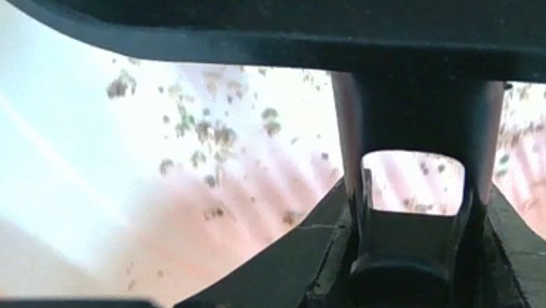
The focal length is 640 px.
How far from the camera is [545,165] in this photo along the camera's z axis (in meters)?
0.251

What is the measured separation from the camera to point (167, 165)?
0.261m

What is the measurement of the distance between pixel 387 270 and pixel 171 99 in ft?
0.528

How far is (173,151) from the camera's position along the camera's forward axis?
0.846 feet

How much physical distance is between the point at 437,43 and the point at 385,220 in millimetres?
40

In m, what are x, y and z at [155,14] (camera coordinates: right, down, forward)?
(-0.013, -0.016, 0.075)

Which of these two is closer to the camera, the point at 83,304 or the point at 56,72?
the point at 83,304

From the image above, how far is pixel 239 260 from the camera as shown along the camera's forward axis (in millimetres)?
285

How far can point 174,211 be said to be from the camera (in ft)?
0.874

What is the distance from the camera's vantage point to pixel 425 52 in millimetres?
66

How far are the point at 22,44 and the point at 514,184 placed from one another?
18.9cm

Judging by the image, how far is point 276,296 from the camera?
84 mm

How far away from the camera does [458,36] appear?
65 millimetres

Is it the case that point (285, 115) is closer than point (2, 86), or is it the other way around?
point (2, 86)

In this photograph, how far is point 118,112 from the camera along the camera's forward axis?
246 mm

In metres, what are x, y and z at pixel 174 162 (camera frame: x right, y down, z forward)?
(-0.036, 0.003, 0.261)

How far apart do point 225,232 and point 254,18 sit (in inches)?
8.39

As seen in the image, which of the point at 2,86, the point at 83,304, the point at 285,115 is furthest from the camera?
the point at 285,115

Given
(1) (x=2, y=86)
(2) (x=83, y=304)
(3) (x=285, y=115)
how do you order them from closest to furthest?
(2) (x=83, y=304) → (1) (x=2, y=86) → (3) (x=285, y=115)

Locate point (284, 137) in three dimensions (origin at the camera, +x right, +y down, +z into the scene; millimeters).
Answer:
(5, -6, 251)
